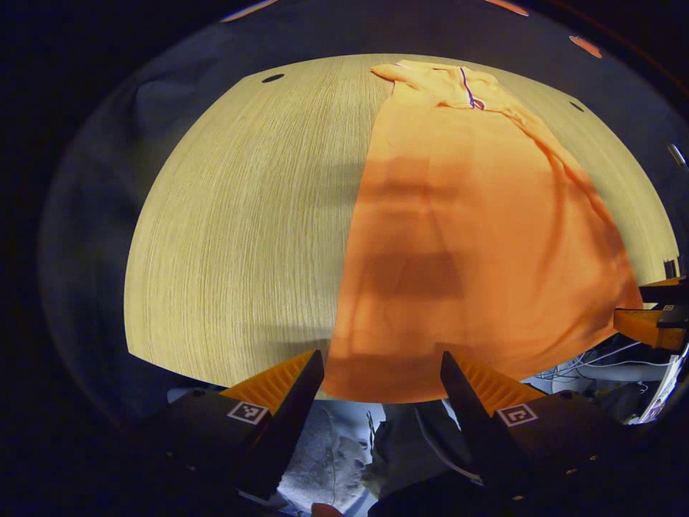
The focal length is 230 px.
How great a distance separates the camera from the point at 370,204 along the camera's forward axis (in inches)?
7.87

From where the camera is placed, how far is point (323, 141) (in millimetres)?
238

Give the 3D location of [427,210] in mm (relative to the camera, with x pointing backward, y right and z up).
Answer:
(-189, 72, 49)

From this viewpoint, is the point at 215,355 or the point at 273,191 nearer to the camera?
the point at 215,355

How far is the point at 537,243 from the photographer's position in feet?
0.529

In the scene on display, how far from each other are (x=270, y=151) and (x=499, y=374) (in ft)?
1.055

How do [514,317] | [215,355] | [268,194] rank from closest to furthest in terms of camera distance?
[514,317] → [215,355] → [268,194]

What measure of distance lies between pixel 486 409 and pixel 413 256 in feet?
0.454

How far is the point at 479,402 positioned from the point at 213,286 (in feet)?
0.760

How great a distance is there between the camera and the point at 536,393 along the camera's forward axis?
2.50 inches

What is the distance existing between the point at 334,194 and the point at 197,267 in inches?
6.54

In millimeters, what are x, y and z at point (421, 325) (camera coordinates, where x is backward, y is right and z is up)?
(-162, 58, -59)

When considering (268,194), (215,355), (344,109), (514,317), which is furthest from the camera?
(344,109)

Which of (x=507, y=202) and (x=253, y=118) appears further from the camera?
(x=253, y=118)

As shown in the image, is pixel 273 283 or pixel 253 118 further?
pixel 253 118

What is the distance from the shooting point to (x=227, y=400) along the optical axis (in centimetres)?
7.5

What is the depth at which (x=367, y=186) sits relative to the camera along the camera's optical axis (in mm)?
206

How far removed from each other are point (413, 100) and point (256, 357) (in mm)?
400

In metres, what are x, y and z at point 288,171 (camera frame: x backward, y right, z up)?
(-0.227, -0.064, 0.105)

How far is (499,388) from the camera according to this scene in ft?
0.262

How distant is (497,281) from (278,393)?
0.184 metres

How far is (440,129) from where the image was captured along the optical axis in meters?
0.220

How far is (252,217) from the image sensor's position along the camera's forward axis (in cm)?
21.4
